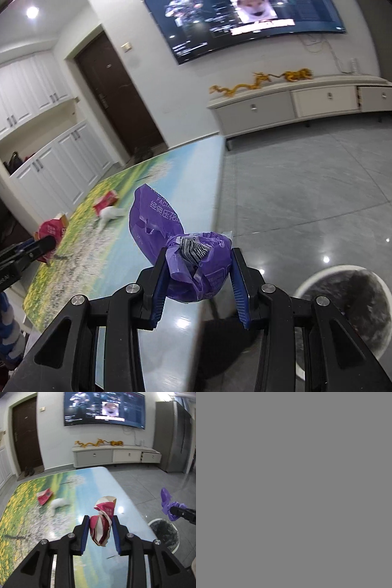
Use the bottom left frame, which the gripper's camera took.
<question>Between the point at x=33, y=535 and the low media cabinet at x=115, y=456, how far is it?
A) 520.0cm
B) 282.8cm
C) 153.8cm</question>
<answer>C)</answer>
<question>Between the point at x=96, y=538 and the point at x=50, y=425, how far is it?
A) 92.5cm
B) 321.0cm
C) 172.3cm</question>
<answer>C)</answer>
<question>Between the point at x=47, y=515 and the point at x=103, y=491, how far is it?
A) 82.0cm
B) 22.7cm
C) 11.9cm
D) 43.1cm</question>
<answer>B)</answer>
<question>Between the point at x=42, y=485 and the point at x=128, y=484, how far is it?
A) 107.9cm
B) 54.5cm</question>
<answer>A)</answer>
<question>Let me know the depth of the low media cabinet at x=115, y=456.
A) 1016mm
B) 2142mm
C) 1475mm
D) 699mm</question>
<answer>C)</answer>
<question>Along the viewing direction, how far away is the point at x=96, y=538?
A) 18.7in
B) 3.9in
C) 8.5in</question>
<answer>B)</answer>
